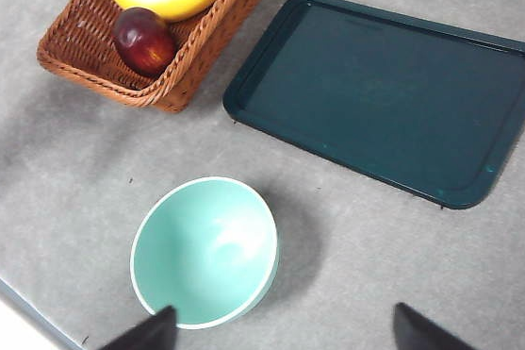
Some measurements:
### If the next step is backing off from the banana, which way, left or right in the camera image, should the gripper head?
right

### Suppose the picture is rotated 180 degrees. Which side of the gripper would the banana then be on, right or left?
right

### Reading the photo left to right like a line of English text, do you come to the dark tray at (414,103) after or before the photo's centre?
after

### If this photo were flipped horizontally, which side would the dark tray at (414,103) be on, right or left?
left

